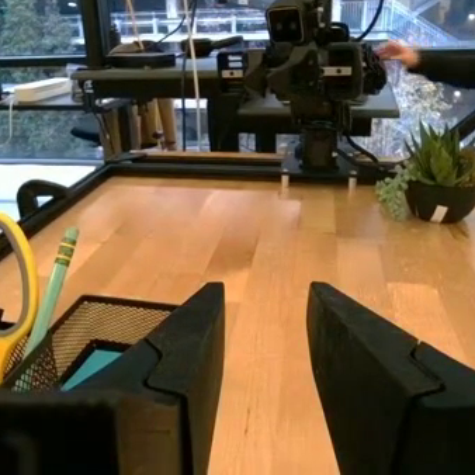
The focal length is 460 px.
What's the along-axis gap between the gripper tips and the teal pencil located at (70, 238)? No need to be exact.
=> The teal pencil located at (70, 238) is 13 cm ahead.
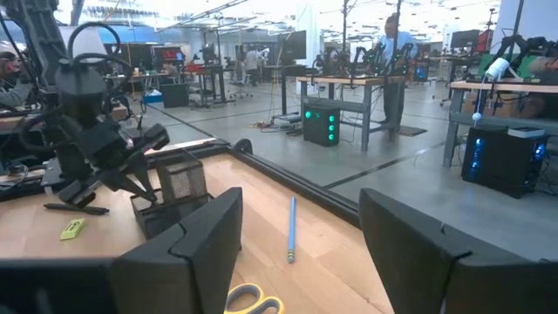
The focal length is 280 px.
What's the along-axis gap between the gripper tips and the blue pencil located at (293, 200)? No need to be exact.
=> The blue pencil located at (293, 200) is 37 cm ahead.
